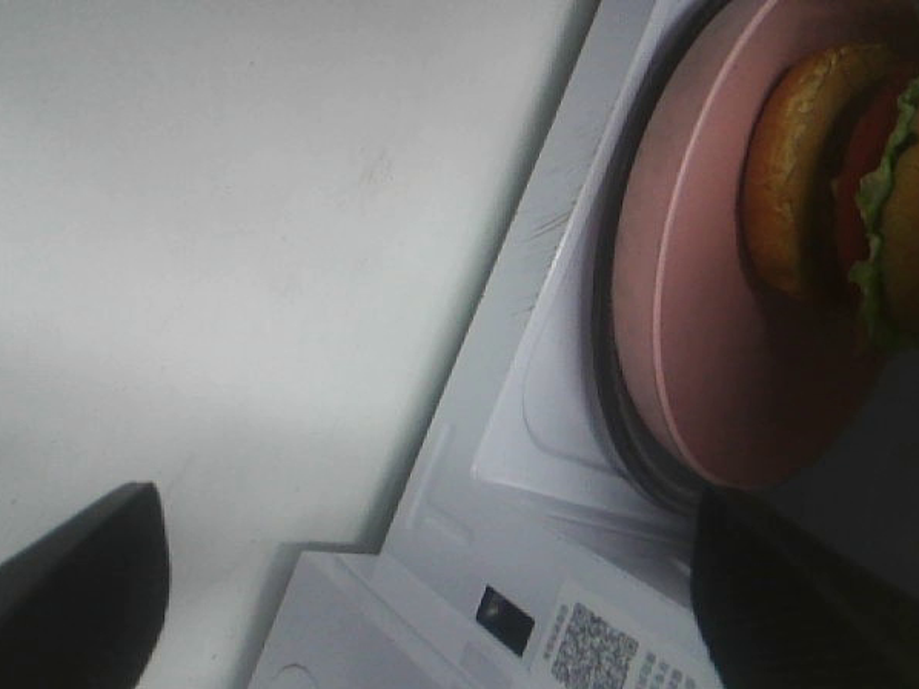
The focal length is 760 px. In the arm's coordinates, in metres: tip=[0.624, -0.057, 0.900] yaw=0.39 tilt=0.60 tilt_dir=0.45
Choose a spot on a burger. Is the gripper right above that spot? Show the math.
Burger: pixel (832, 169)
Spot straight below the gripper: (151, 309)
Error right in the picture ≈ 0.245 m
Error up in the picture ≈ 0.036 m
Picture right, in the arm's axes = (cos(yaw), sin(yaw)) = (cos(0.39), sin(0.39)) = (0.925, 0.380)
Picture up, in the arm's axes = (-sin(yaw), cos(yaw)) = (-0.380, 0.925)
Move = error right × picture right + error up × picture up = 0.245 × (0.925, 0.380) + 0.036 × (-0.380, 0.925) = (0.213, 0.126) m
Target = tip + move = (0.624, -0.057) + (0.213, 0.126) = (0.837, 0.069) m
Length of the move = √(0.213² + 0.126²) = 0.247 m
Lined up (within 0.02 m)? 0.247 ≥ 0.02, so no
